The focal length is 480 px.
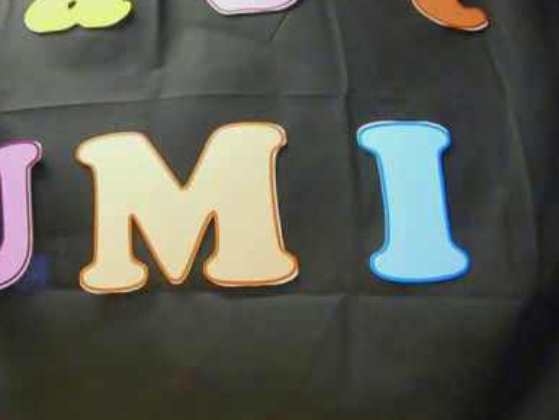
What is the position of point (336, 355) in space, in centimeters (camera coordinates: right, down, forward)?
(9.9, 26.1, 74.8)

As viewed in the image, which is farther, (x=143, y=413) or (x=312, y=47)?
(x=312, y=47)

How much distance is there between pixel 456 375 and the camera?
2.448ft

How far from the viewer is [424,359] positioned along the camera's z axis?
0.750 meters

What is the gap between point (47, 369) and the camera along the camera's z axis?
736 millimetres

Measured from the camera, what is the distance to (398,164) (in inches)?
32.04

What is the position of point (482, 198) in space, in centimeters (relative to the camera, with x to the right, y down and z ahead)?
(36.2, -4.8, 80.9)

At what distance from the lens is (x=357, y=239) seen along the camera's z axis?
786 mm

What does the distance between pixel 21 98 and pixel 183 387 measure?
710 mm

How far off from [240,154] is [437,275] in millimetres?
396

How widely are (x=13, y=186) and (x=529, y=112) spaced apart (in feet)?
3.261

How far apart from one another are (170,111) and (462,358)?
2.274 ft

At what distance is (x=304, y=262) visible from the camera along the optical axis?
0.778 metres

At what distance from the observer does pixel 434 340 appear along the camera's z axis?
0.756 metres

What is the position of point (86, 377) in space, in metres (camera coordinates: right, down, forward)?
(-0.335, 0.322, 0.735)

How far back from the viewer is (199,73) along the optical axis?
85.0 cm

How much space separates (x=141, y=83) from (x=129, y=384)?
2.039ft

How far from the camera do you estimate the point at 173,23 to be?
2.886 ft

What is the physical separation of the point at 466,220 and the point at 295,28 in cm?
49.5
